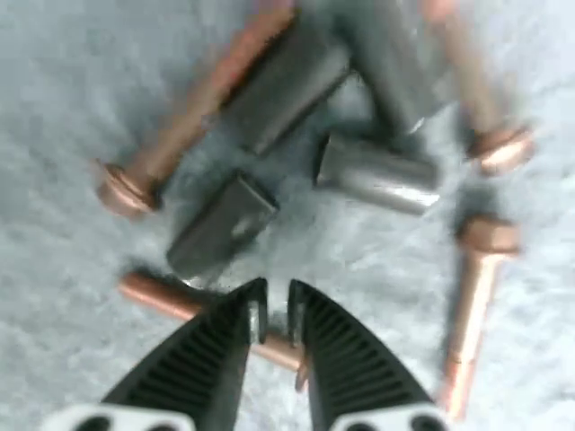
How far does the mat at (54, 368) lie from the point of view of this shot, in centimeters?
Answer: 14.1 cm
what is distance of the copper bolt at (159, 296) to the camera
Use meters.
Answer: 0.130 m
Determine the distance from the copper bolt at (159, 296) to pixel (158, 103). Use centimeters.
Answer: 6.0 cm
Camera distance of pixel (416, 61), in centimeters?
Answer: 11.8 cm
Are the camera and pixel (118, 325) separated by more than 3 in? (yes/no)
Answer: Yes
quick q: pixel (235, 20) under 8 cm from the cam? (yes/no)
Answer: No
